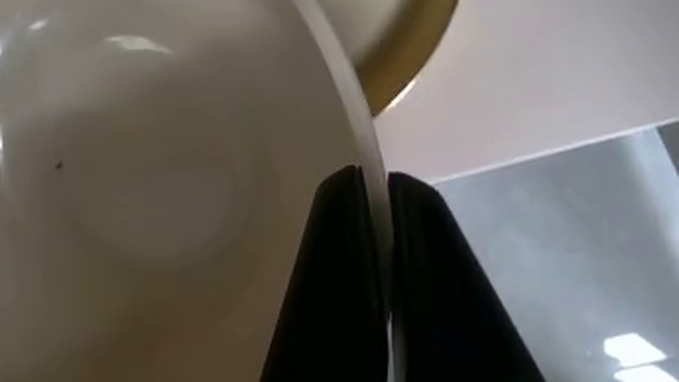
Q1. Along the viewing direction, how far away is pixel <83, 343>?
1. 9.5 centimeters 2. 36.1 centimeters 3. 70.5 centimeters 4. 18.5 centimeters
A1. 4.

Q2. What distance separates pixel <678, 67> from the camera?
1. 13.9 centimeters 2. 8.4 centimeters 3. 23.2 centimeters
A2. 3.

Q3. Guess how far pixel <500, 223> is from the lens.
1. 35.9 centimeters 2. 65.3 centimeters
A3. 2.

Q4. What is the depth value of pixel <656, 172>?
1. 37.9 centimeters 2. 62.5 centimeters 3. 103.2 centimeters
A4. 2.

Q5. Which is closer to the camera if you compare pixel <613, 329> and pixel <534, 117>?
1. pixel <613, 329> 2. pixel <534, 117>
A5. 2.

Q6. depth of pixel <447, 113>
1. 208.6 centimeters 2. 50.3 centimeters 3. 102.4 centimeters 4. 24.7 centimeters
A6. 4.

